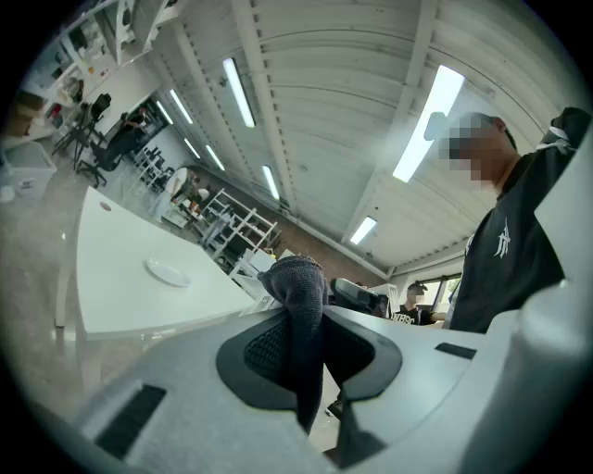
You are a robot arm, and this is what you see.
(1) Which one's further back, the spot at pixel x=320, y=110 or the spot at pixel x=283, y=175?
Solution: spot at pixel x=283, y=175
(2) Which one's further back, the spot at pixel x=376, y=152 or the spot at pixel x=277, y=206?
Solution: spot at pixel x=277, y=206
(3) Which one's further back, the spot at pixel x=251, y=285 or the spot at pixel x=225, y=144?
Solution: spot at pixel x=225, y=144
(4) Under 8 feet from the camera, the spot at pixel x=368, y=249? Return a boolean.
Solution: False
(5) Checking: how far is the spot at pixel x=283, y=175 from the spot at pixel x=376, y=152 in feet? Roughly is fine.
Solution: 8
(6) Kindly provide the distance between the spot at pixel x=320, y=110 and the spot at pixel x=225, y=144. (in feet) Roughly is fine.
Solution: 14
